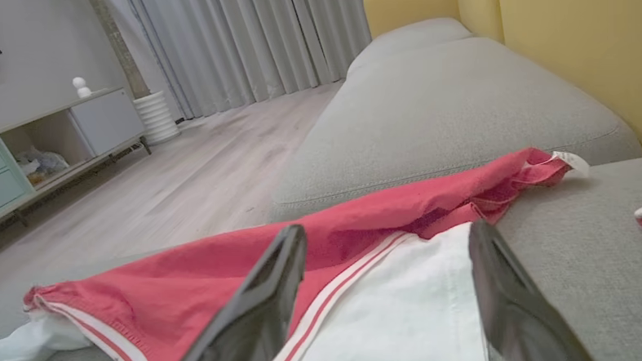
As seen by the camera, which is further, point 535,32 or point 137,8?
point 137,8

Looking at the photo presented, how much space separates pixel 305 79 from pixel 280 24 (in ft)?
1.639

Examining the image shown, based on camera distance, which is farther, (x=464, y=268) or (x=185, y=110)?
(x=185, y=110)

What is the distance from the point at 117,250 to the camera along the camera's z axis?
160.3 centimetres

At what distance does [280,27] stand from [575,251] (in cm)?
371.9

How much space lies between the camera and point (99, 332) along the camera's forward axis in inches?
12.29

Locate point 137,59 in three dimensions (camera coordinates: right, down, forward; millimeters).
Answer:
(-1511, -1004, 3676)

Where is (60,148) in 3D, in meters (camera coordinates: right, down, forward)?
(-1.556, -0.188, 2.681)

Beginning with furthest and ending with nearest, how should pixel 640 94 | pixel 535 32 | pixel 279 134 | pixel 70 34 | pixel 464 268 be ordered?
pixel 70 34
pixel 279 134
pixel 535 32
pixel 640 94
pixel 464 268

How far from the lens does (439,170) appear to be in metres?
0.532

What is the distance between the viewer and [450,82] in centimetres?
81.2

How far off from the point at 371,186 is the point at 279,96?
344.3 cm

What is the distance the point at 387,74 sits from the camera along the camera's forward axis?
1089 millimetres

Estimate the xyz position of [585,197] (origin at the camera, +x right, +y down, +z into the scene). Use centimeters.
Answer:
(20.8, 1.3, 29.1)

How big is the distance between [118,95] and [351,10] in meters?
1.903

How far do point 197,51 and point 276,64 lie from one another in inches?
28.57

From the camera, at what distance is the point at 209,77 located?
396.1 centimetres

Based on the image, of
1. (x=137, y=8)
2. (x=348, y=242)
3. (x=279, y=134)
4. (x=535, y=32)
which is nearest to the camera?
(x=348, y=242)

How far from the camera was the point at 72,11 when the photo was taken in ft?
10.563

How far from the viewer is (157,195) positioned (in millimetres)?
2098

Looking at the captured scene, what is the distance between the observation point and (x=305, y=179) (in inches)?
24.72

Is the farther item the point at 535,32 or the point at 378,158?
the point at 535,32

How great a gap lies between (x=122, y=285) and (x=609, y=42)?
70.2 cm
